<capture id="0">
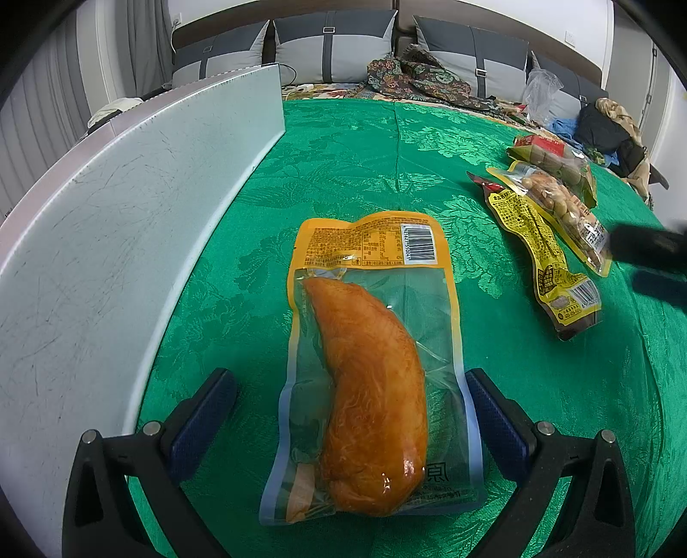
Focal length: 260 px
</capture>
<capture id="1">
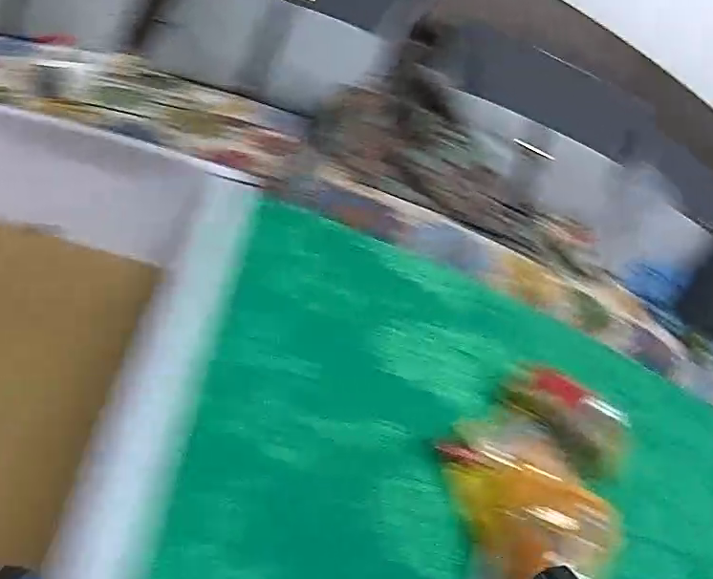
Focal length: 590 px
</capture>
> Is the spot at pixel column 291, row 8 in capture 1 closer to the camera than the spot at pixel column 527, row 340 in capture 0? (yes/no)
no
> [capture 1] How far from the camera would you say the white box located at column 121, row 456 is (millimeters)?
approximately 195 mm
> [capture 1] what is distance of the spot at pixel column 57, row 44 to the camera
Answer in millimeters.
approximately 990 mm
